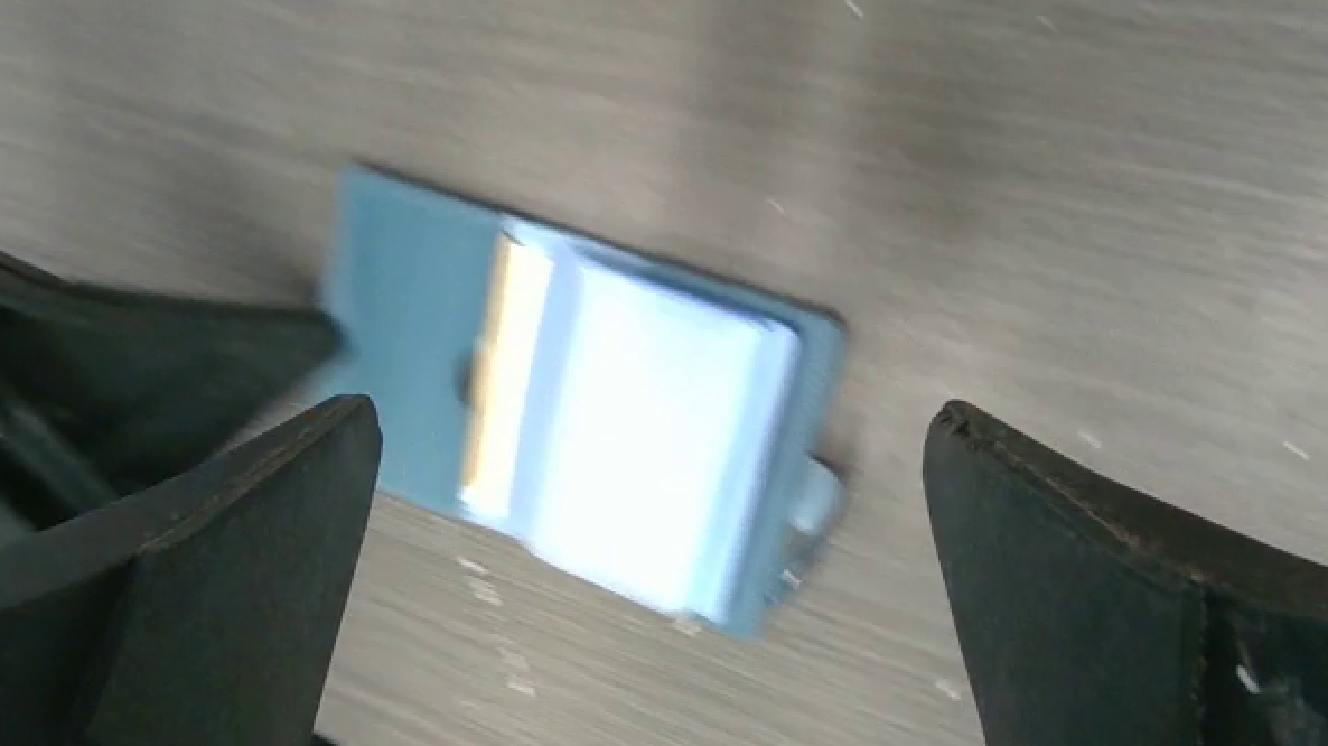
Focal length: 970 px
**Suppose the image is cut down the middle and the two halves trade places. Would the part of the card holder @ (397, 316) then sit in the left-hand half?**
no

**To set a sponge in the same half of the image as the part of the card holder @ (397, 316), should the robot put it in the right or left half?**
left

